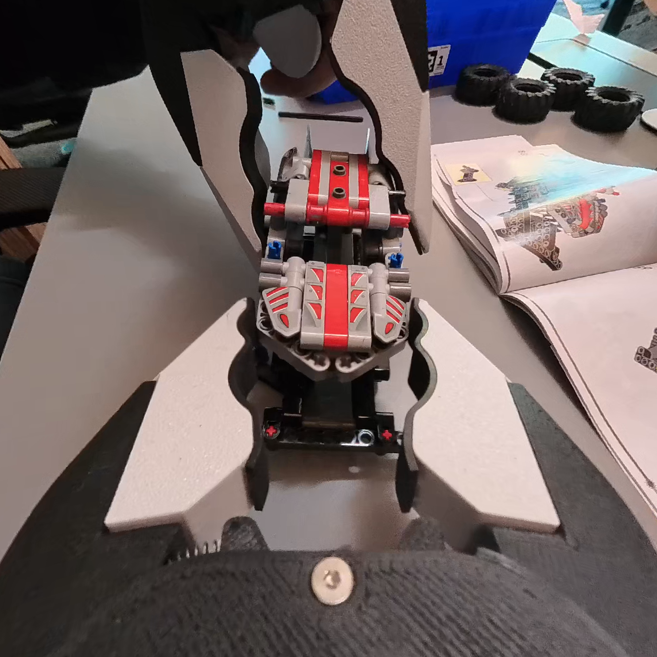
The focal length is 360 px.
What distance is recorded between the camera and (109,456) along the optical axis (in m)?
0.071

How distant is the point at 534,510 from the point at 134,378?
201 mm

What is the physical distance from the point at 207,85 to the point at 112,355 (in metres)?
0.153

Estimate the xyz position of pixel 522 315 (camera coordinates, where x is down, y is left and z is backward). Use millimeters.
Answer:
(-8, -121, -223)

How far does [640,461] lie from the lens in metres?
0.165

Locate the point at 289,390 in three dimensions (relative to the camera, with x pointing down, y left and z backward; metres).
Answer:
(0.028, 0.017, -0.159)

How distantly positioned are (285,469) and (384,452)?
50 millimetres

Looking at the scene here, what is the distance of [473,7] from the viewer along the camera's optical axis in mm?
379

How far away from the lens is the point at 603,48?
0.519 metres

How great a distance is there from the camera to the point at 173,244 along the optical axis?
27.2 cm

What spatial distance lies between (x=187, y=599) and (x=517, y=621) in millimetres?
43

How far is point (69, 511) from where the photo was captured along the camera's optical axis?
0.062 m

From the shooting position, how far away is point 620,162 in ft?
1.077

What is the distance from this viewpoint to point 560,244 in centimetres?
22.8

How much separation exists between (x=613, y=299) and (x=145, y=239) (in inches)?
12.62

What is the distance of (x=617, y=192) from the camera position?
0.236 m

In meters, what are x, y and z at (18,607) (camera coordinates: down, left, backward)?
(0.039, 0.044, -0.050)

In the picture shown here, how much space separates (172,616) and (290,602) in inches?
0.60
